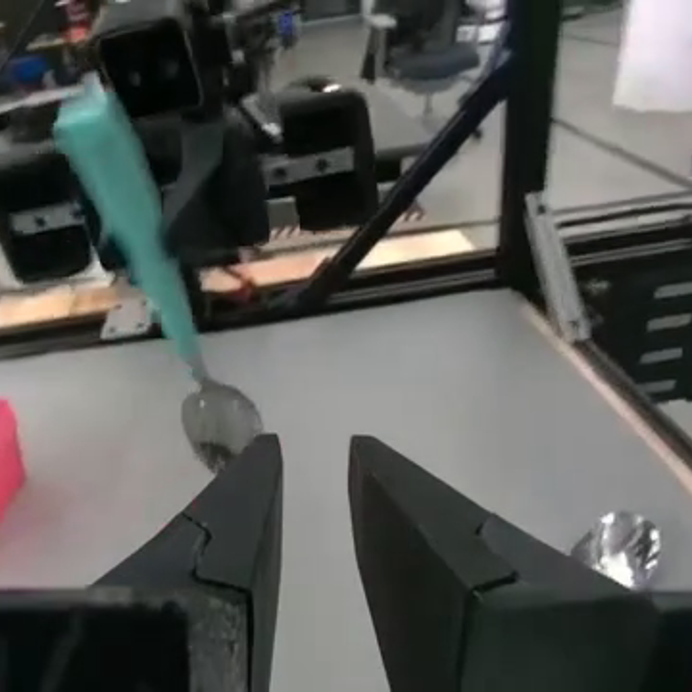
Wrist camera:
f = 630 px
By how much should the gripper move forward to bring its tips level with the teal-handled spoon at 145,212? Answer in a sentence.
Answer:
The gripper's remaining advance to be level with the teal-handled spoon at 145,212 is 4.8 inches.
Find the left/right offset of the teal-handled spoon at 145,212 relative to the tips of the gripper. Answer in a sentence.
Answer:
Taken left-right from the claw, the teal-handled spoon at 145,212 is located 2.0 inches left.
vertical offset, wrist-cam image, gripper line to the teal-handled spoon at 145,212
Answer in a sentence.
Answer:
According to the wrist camera, the teal-handled spoon at 145,212 sits relative to the claw's center line at 1.1 inches up.
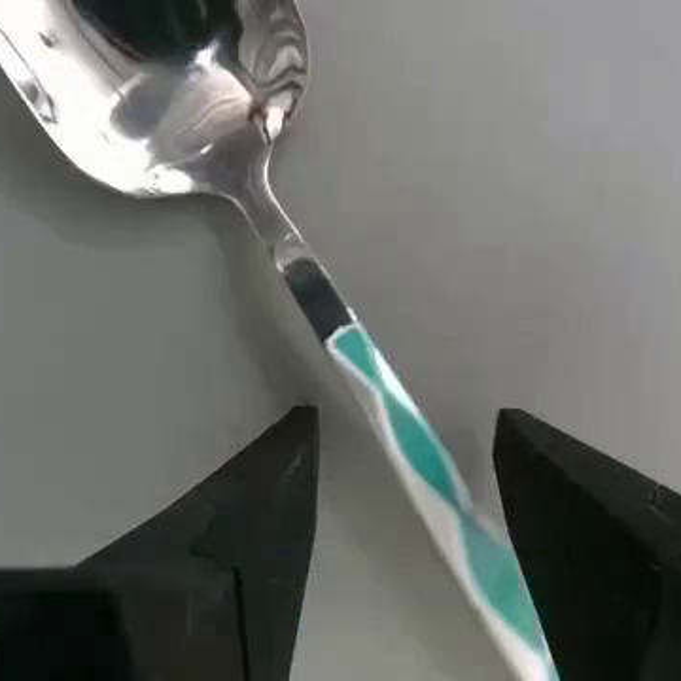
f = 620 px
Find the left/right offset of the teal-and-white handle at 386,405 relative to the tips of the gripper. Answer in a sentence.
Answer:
Taken left-right from the claw, the teal-and-white handle at 386,405 is located 0.3 inches left.
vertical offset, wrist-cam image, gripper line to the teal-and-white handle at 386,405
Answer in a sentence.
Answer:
According to the wrist camera, the teal-and-white handle at 386,405 sits relative to the claw's center line at 0.4 inches up.
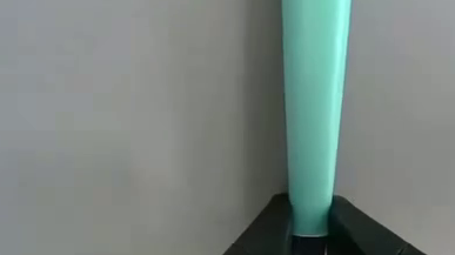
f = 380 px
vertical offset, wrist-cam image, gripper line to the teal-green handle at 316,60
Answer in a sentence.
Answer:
According to the wrist camera, the teal-green handle at 316,60 sits relative to the claw's center line at 1.8 inches up.
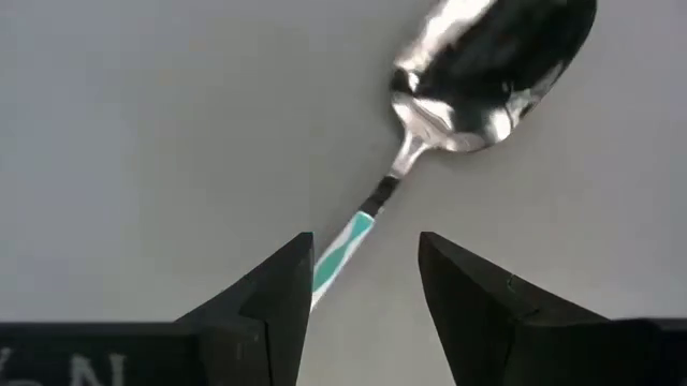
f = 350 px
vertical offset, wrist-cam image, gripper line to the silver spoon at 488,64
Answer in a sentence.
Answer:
According to the wrist camera, the silver spoon at 488,64 sits relative to the claw's center line at 2.1 inches up.
